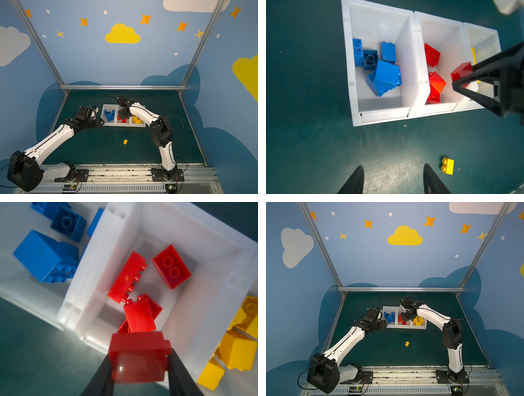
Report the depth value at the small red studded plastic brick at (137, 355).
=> 7.6 centimeters
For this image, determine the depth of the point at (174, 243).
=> 15.4 centimeters
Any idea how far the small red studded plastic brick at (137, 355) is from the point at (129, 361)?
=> 0.7 centimeters
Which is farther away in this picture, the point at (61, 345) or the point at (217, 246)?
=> The point at (61, 345)
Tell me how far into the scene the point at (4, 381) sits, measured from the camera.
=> 22.1 centimeters
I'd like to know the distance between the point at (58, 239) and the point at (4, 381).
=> 24.3 centimeters
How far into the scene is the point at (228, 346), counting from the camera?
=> 15.6 centimeters
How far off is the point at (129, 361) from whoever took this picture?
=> 7.8 centimeters
